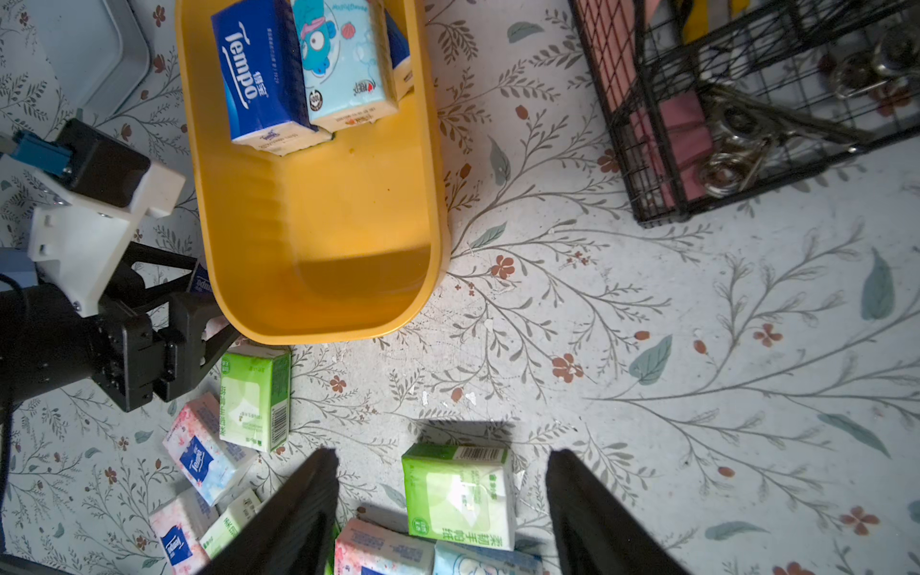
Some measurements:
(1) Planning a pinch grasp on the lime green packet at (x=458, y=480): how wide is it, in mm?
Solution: 74 millimeters
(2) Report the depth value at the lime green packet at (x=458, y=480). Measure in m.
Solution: 0.214 meters
